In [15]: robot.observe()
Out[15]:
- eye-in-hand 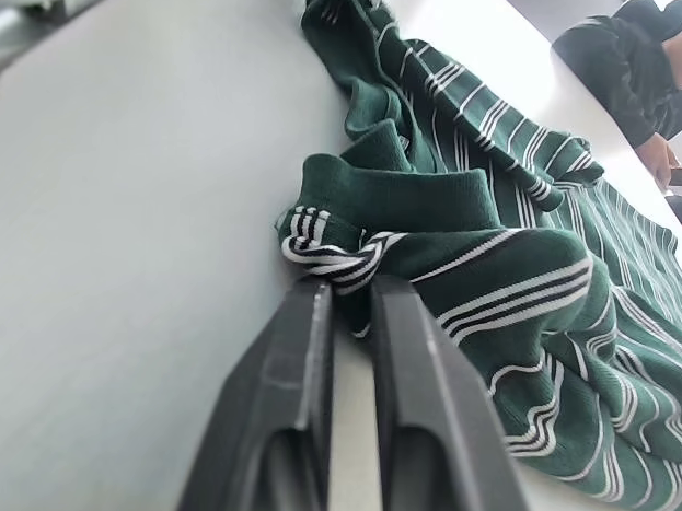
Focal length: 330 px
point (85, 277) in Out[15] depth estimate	7.8 cm
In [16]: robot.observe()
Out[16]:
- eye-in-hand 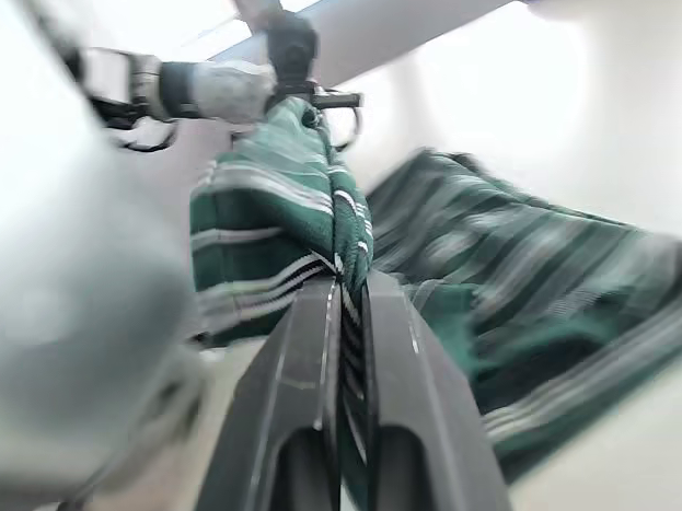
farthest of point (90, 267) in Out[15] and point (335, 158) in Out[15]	point (335, 158) in Out[15]
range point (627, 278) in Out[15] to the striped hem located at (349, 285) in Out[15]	24.4 cm
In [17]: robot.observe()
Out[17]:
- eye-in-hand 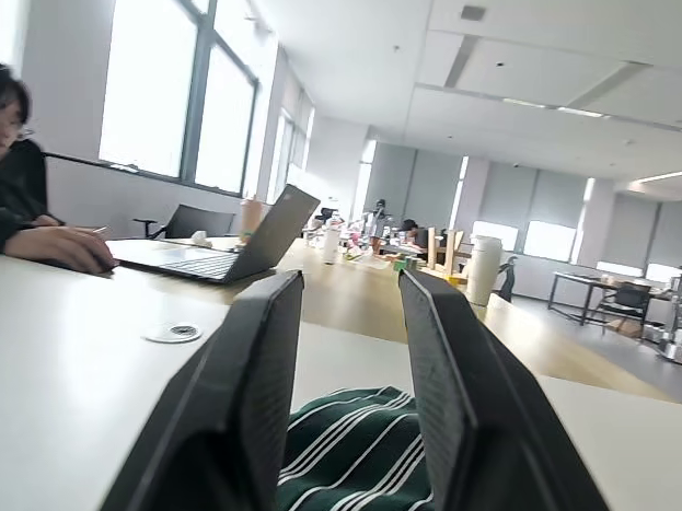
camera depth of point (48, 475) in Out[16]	15.1 cm
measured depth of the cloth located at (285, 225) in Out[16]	9.7 cm
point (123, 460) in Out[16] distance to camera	18.5 cm
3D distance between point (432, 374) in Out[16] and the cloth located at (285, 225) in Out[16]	5.9 cm
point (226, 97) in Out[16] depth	36.9 cm
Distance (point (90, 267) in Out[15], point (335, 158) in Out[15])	7.6 cm
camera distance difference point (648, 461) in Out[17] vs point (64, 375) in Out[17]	4.2 cm
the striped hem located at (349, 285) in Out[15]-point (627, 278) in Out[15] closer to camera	the striped hem located at (349, 285) in Out[15]
